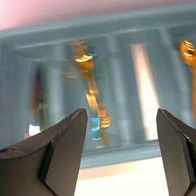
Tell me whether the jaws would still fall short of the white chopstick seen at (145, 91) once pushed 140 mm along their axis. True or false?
True
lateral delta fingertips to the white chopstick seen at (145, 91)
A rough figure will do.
54 mm right
